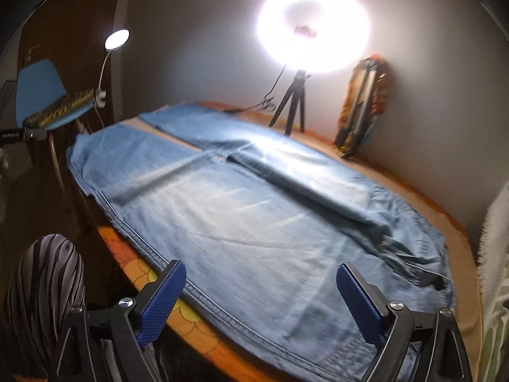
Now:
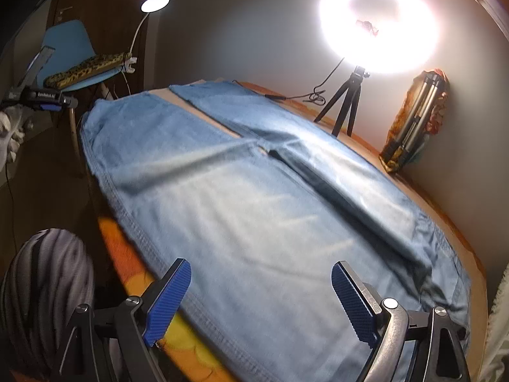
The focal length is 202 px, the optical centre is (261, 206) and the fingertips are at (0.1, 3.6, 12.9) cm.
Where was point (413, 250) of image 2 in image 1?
[368, 216]
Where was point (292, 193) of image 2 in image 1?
[247, 186]
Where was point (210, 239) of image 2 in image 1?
[184, 226]
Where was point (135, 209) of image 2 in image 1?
[125, 215]
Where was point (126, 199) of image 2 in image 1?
[117, 208]
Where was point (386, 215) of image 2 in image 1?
[338, 191]
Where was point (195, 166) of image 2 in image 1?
[168, 177]
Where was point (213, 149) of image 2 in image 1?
[181, 162]
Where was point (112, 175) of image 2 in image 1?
[105, 192]
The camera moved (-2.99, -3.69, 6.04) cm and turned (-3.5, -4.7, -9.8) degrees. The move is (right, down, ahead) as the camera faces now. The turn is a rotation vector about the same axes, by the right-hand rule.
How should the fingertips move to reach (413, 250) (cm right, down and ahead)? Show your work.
Match in image 1: (368, 216)
Lens distortion: too large to triangulate
Depth ~ 21.9 cm
Right of the camera ~ 21.4 cm
Down from the camera ~ 6.2 cm
From the fingertips = (right, down, depth) - fingertips = (21.4, 6.2, 21.9) - (0.1, 3.6, 12.9) = (21.3, 2.6, 9.0) cm
Would the fingertips close on that exact spot? no
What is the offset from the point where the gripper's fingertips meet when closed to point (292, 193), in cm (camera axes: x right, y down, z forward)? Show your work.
Match in image 1: (247, 186)
Lens distortion: small
Without the rotation = (247, 186) rotated by (3.5, 4.7, 9.8) degrees = (268, 173)
Disparity in x = 268 - 292 = -24 px
Pixels from centre = 268 - 261 = 7 px
Depth = (focal length * move right - pixels from centre * move ahead) / disparity = (202 * (-2.99) - 7 * 6.04) / (-24) = (-603.98 - 42.28) / (-24) = -646.26 / (-24) = 26.9 cm
Right of the camera = (x - centre x) * depth / focal length = (292 - 261) * 26.9 / 202 = 4.1 cm
Down from the camera = (y - centre y) * depth / focal length = (193 - 206) * 26.9 / 202 = -1.7 cm
From the fingertips = (right, down, depth) - fingertips = (4.1, -1.7, 26.9) - (0.1, 3.6, 12.9) = (4.0, -5.3, 14.0) cm
Would the fingertips close on that exact spot? no
